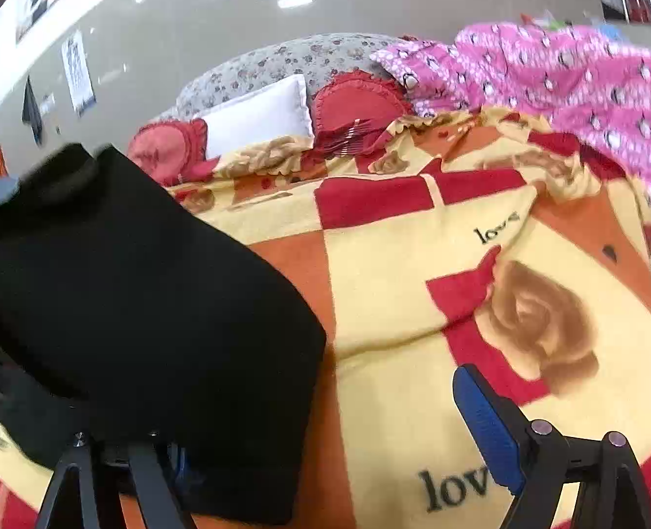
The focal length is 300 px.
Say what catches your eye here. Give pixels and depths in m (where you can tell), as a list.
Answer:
- pink penguin-print quilt (585, 94)
- white pillow (262, 118): 0.790 m
- pants (144, 319)

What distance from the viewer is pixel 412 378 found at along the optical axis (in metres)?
0.178

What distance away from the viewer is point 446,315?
0.208 meters

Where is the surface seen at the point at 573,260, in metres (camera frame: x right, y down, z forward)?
(0.228, -0.008, 0.209)

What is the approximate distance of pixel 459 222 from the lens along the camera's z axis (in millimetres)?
303

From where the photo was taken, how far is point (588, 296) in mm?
177

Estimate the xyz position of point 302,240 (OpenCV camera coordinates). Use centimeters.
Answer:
(-2.4, -2.5, 31.8)

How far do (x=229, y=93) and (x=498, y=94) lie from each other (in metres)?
0.901

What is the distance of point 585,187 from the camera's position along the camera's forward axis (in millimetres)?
342

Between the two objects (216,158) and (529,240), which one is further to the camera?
(216,158)

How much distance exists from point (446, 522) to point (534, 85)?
1.047 metres

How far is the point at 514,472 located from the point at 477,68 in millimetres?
1134

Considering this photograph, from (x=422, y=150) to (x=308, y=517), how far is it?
0.761 meters

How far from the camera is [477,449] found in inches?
4.97

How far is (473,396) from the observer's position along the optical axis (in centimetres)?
9.0

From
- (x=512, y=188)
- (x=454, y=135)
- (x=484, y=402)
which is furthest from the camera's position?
(x=454, y=135)

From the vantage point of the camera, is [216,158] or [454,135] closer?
[454,135]

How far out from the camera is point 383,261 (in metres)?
0.283
